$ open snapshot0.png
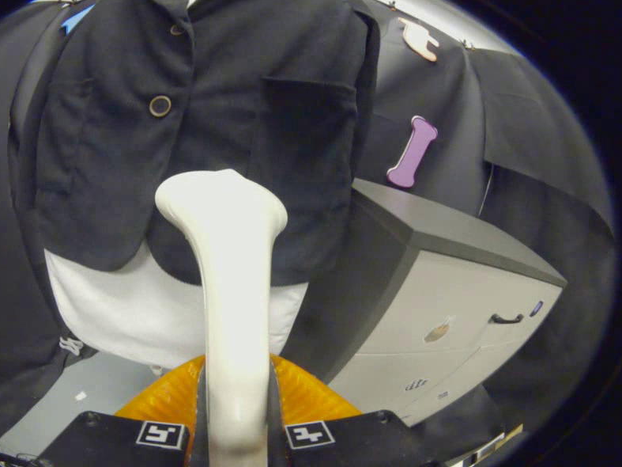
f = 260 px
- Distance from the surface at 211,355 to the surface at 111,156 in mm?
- 231 mm
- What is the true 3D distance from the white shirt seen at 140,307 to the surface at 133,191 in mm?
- 164 mm
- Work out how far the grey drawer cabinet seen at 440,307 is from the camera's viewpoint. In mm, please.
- 248 mm
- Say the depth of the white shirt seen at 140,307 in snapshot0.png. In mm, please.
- 244 mm
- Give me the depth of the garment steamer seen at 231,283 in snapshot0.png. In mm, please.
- 120 mm
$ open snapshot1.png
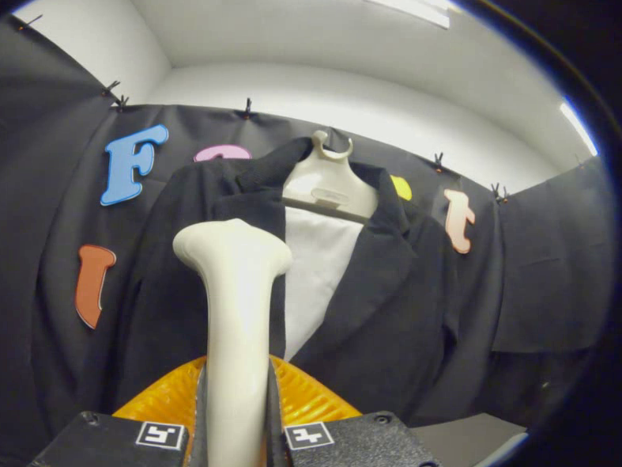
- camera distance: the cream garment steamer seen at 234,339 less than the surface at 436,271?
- yes
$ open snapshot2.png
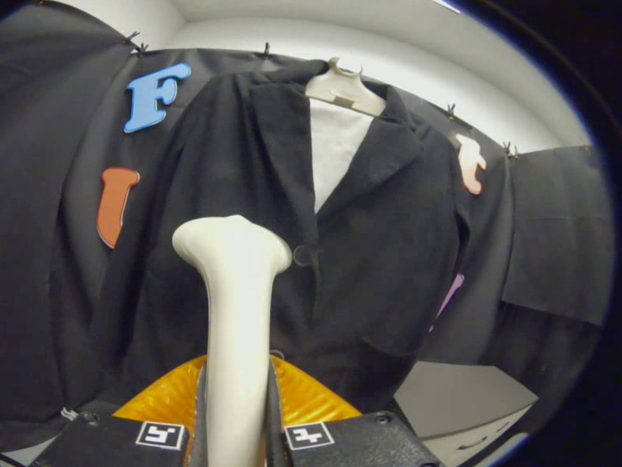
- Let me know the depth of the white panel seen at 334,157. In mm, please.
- 286 mm
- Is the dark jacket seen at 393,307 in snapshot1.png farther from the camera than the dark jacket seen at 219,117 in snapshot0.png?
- yes
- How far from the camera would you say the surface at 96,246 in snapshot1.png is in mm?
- 594 mm
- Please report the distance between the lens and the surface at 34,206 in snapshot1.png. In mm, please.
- 404 mm
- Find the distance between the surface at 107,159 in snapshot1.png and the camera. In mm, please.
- 699 mm
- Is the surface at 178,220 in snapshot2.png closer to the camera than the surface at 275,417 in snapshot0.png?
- no
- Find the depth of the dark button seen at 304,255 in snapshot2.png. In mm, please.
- 251 mm
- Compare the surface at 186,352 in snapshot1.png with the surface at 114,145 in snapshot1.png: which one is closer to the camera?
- the surface at 186,352 in snapshot1.png
